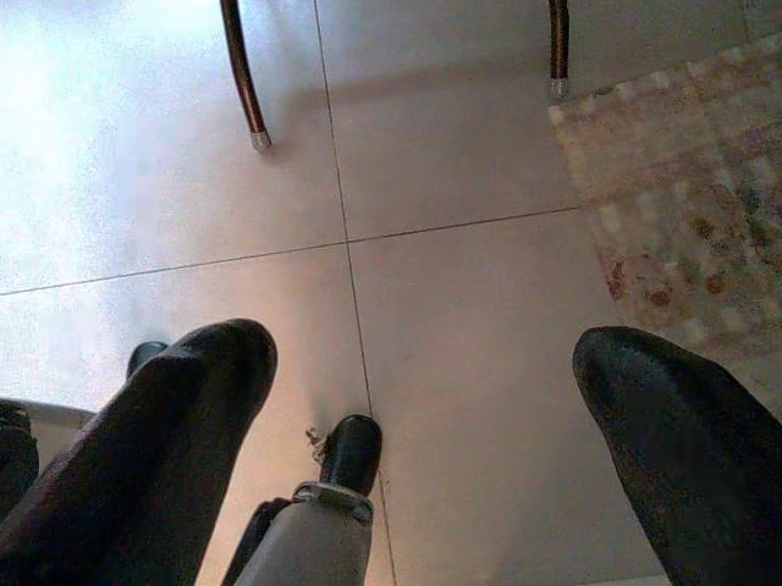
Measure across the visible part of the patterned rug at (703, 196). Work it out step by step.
Actual span ≈ 41.1 cm
Opposite edges: (664, 71), (754, 354)
Span in pixels = sqrt((754 - 664)^2 + (354 - 71)^2) = 297 px
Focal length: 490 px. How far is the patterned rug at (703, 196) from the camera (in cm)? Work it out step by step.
Depth = focal length * actual span / span in pixels = 490 * 41.1 / 297 = 67.8 cm
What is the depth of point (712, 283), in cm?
66.4
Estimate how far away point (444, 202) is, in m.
0.679
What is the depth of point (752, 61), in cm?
68.6
